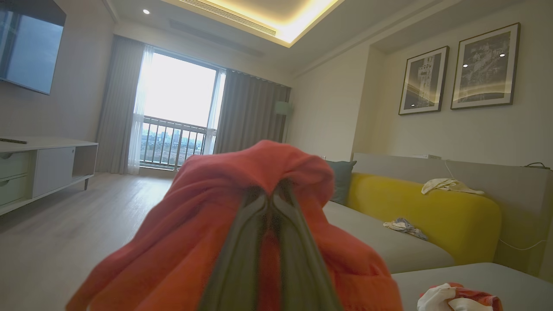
**Question:** How far is pixel column 484, row 221 from where the picture was taken?
**Answer:** 1.1 meters.

**Question:** Is it pixel column 402, row 239 or pixel column 39, row 112 that's closer to the camera?
**Answer:** Pixel column 402, row 239.

**Question:** Can you measure pixel column 409, row 160 to pixel column 369, row 109?
**Answer:** 1.0 meters.

**Question:** What's the range from the camera to pixel column 369, row 109?
**Answer:** 2.5 meters.

**Question:** How far is pixel column 452, row 271 to pixel column 39, row 112?
**Answer:** 3.0 meters.

**Question:** what depth is pixel column 118, row 72 at
**Answer:** 3.0 meters.

**Question:** how far is it pixel column 118, row 72 to pixel column 402, row 239
**Answer:** 3.8 meters.

